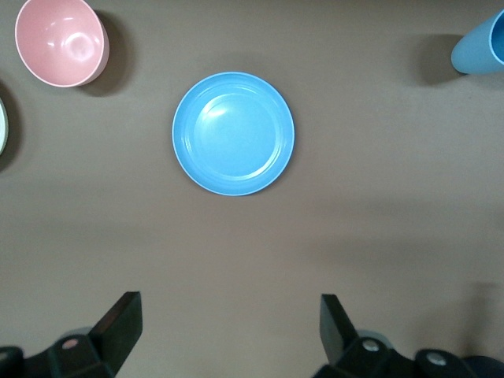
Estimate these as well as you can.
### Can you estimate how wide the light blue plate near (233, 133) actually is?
Approximately 20.2 centimetres.

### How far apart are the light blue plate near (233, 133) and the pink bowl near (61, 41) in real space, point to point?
It comes to 31.6 centimetres.

